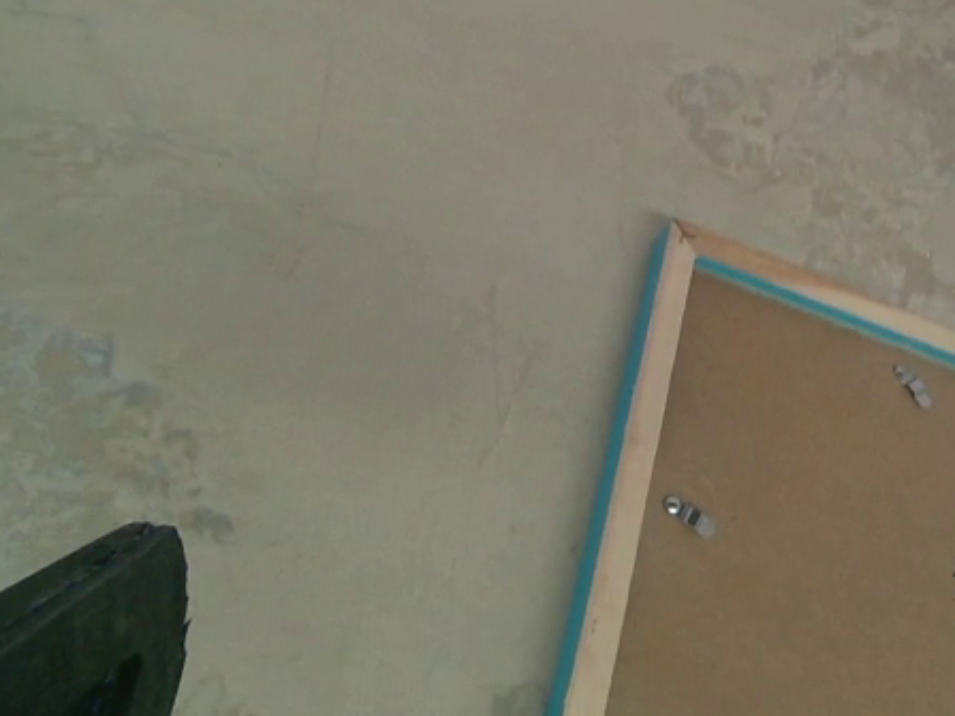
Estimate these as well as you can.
How far must I push the gripper forward so the fingertips line up with the brown board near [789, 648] (m)? Number only.
Answer:
0.155
You're looking through the wrist camera. How would you move to aim straight at the brown board (m)?
Answer:
right 0.085, down 0.197
In which lateral direction, left or right, does the small metal clip near [676, 505] sit relative to the gripper?
Answer:
right
From the tips of the fingers, how far forward along the approach axis is the small metal clip near [676, 505] (m)? Number only.
Answer:
0.191
